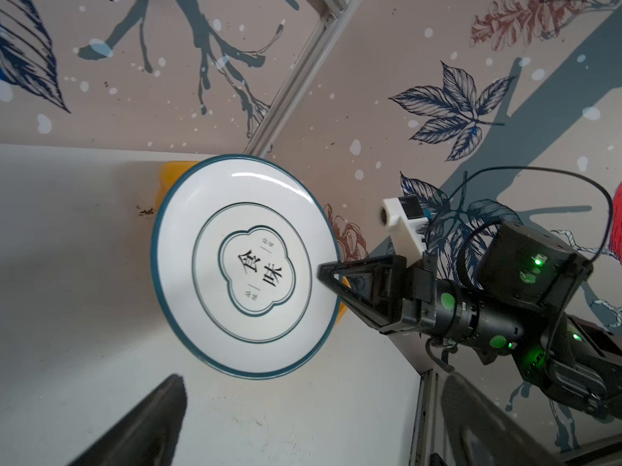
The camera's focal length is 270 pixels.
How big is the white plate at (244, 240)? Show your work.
Actual span ≈ 17.3 cm
Opposite edges: (243, 155), (245, 377)
Span in the image = √((245 - 243)² + (377 - 155)²) = 222 px
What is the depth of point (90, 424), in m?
0.241
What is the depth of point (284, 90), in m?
0.693
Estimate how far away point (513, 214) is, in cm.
52.6
